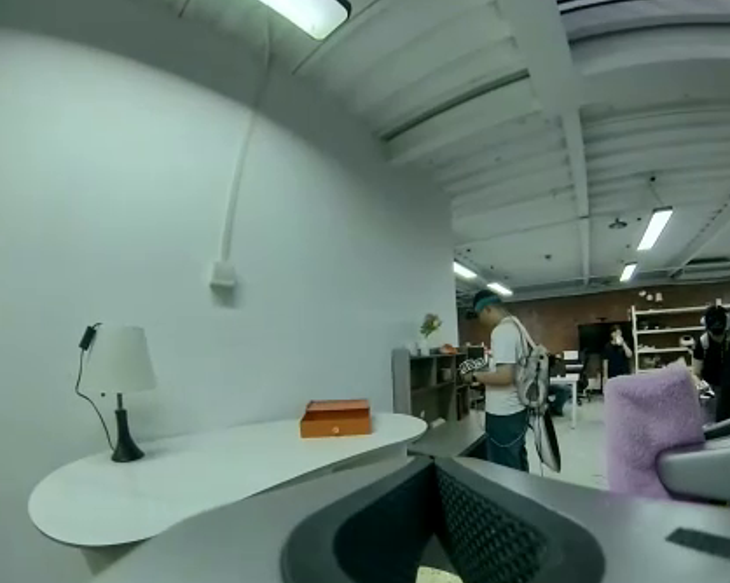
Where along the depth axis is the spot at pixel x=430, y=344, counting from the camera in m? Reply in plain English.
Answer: From where the picture was taken, the spot at pixel x=430, y=344 is about 1.94 m away.
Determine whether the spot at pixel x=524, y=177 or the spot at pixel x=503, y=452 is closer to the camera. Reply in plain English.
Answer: Checking the spot at pixel x=524, y=177 against the spot at pixel x=503, y=452, the one with less depth is the spot at pixel x=503, y=452.
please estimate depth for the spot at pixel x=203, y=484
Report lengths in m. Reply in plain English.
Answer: The depth of the spot at pixel x=203, y=484 is 0.49 m.
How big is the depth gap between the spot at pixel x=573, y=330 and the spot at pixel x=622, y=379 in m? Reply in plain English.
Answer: The range offset of the spot at pixel x=573, y=330 beyond the spot at pixel x=622, y=379 is 3.88 m.
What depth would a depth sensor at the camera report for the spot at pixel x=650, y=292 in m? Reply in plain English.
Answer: The spot at pixel x=650, y=292 sits 3.17 m from the camera.
